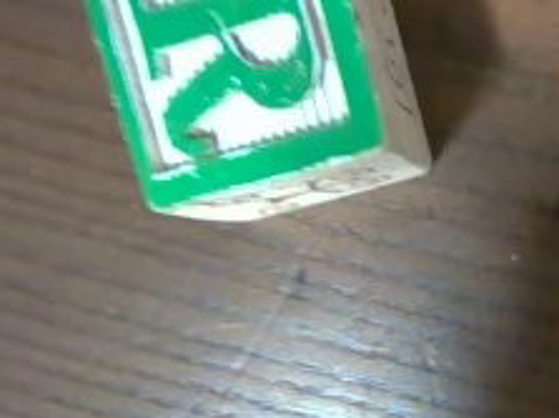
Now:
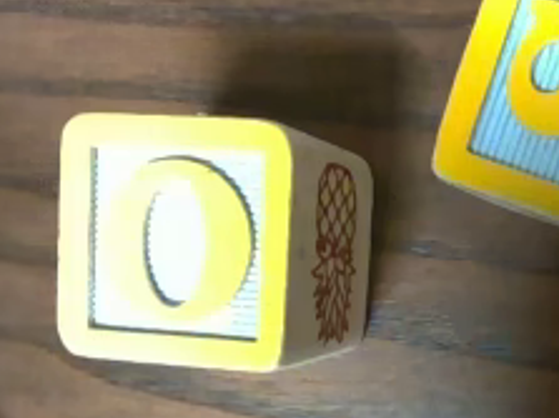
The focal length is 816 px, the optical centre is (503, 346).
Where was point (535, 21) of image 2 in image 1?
out of view
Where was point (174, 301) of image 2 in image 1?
out of view
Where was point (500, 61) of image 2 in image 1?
out of view
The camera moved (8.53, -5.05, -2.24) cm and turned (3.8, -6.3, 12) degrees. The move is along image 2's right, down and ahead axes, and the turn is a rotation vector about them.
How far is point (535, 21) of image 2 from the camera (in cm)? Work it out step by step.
Match in image 1: out of view, so can't triangulate
Estimated depth ≈ 8.7 cm
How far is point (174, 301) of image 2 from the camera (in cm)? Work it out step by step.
Match in image 1: out of view, so can't triangulate
Estimated depth ≈ 9.7 cm
